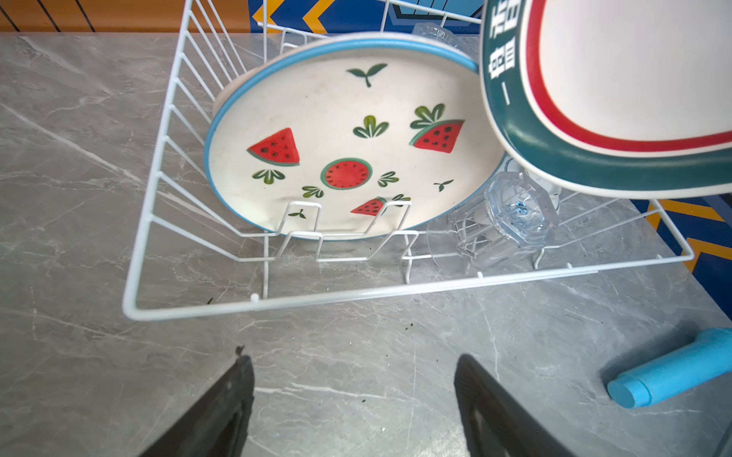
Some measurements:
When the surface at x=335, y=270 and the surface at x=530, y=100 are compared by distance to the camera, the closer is the surface at x=530, y=100.
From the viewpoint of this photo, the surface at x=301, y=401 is 0.216 metres away.
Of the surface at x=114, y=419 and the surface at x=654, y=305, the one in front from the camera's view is the surface at x=114, y=419.
